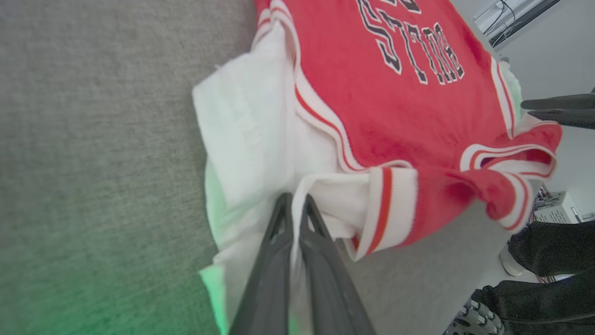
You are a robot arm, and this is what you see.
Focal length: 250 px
farther object (pixel (561, 231) | pixel (92, 154)):
Pixel (561, 231)
pixel (389, 49) distance to camera:
176 mm
pixel (410, 277) z-depth:
134 mm
pixel (440, 254) to pixel (561, 231) straight line:
1025 mm
sensor-to-pixel (116, 322) distance:
67 mm
distance from camera to pixel (203, 300):
80 mm
